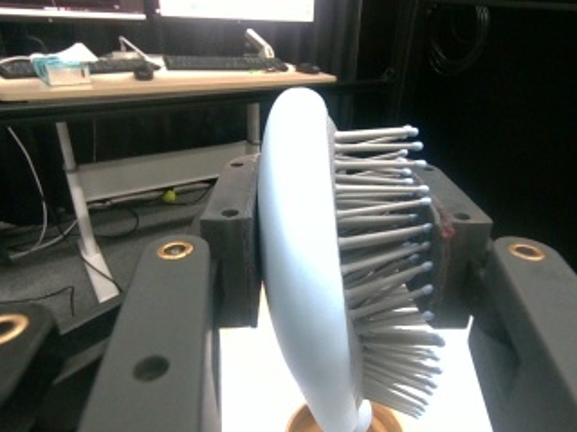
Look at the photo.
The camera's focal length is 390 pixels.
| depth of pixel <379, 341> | 9.6 cm |
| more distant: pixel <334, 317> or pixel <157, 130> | pixel <157, 130> |
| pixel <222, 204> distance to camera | 8.9 cm |
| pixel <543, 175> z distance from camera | 114.2 cm |
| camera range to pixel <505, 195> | 126.4 cm |
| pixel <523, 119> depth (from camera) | 116.5 cm |
